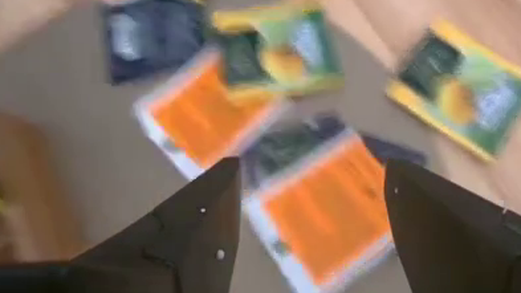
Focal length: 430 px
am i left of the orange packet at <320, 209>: Yes.
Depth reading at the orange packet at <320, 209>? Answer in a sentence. The depth of the orange packet at <320, 209> is 23.9 cm.
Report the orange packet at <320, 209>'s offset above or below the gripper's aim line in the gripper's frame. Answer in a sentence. From the hand camera's perspective, the orange packet at <320, 209> is offset from the gripper centerline by 8.4 cm down.
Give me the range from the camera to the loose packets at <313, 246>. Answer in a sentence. The camera sees the loose packets at <313, 246> at a depth of 23.0 cm.
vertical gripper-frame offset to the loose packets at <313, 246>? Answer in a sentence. In the wrist view, the vertical jog that puts the tool tip in line with the loose packets at <313, 246> is 9.7 cm down.
